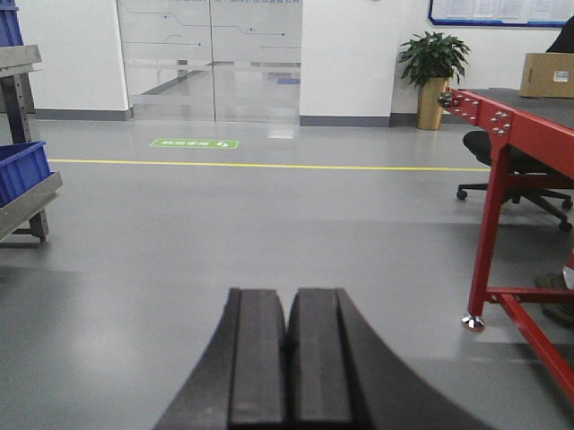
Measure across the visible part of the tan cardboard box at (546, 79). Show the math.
Real size ≈ 15.2 cm
Endpoints: (546, 97), (548, 53)
Size in the image = √((548 - 546)² + (97 - 53)²) = 44 px
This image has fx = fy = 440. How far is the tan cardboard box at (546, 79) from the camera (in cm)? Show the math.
Depth = focal length × real size / size in the image = 440 × 15.2 / 44 = 152.0 cm
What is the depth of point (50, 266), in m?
1.941
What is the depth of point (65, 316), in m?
1.614
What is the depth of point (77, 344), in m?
1.480
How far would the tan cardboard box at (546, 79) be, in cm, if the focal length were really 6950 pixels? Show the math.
Depth = focal length × real size / size in the image = 6950 × 15.2 / 44 = 2400.9 cm
